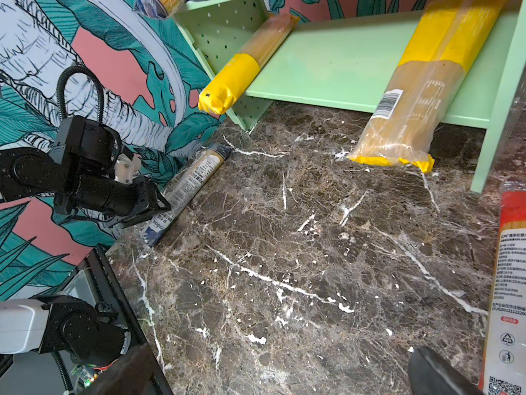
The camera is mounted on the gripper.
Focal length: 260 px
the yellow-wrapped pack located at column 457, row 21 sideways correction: Right 0.22 metres
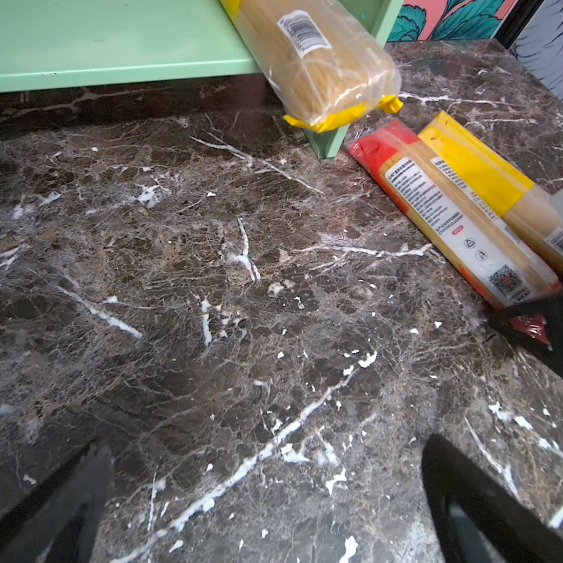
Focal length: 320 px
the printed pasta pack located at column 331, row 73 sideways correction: Right 0.04 metres
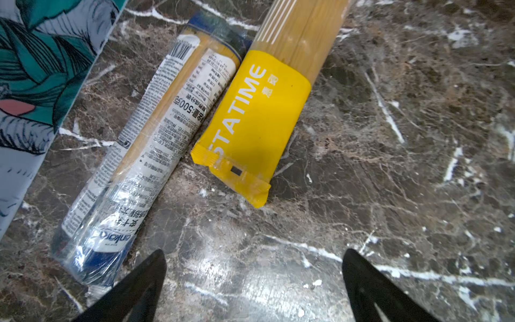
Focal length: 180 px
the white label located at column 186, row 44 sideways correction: Left 0.07 metres
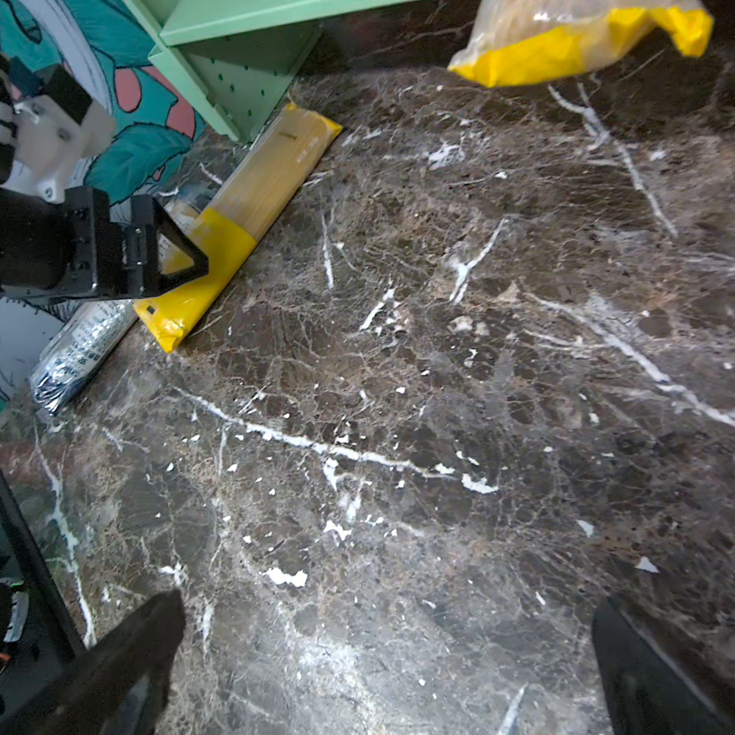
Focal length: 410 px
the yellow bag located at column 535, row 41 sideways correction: Right 0.05 metres
